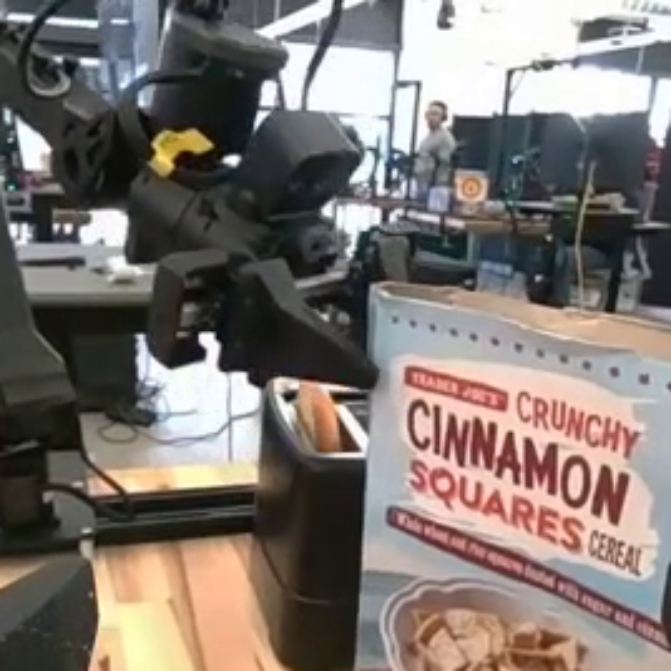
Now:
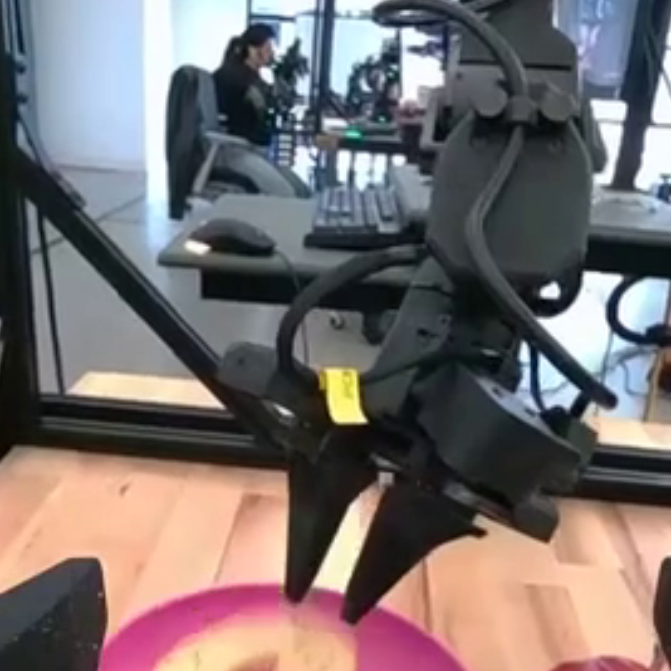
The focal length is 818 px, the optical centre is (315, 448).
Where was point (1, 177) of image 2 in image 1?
out of view
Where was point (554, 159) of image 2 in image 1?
moved
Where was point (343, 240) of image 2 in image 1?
out of view
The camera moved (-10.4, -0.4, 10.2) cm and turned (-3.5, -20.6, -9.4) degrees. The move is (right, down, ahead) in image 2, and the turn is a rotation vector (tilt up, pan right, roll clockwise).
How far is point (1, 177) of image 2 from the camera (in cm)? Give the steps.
Match in image 1: out of view, so can't triangulate
Depth by eye ≈ 58.4 cm
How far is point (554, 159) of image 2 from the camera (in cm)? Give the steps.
Match in image 1: it moved, so can't triangulate
Depth by eye ≈ 30.2 cm
